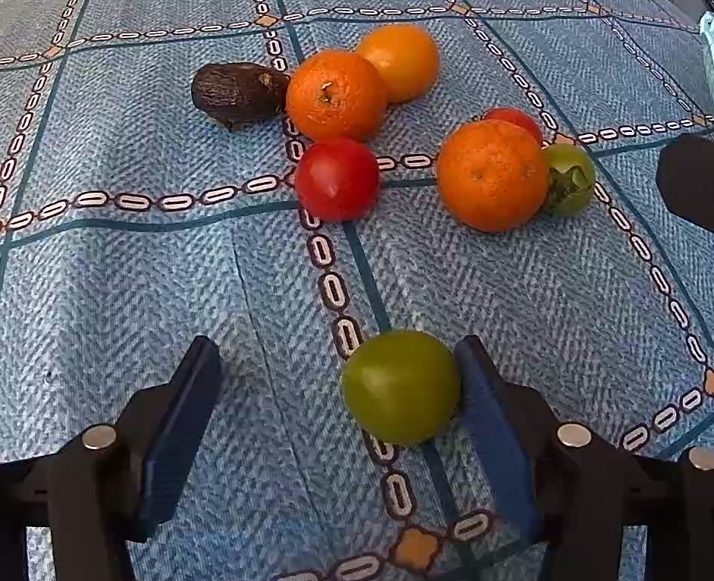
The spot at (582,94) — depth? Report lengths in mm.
Looks like 220 millimetres.
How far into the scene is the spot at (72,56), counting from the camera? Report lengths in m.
It's roughly 0.190 metres from the lens.
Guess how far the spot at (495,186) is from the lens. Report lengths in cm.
Approximately 14.2 centimetres.
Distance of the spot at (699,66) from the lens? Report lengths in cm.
I'd say 26.6 centimetres.
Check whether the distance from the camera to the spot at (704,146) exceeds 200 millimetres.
No.
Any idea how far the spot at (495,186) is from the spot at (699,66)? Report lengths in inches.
Approximately 11.7 inches.
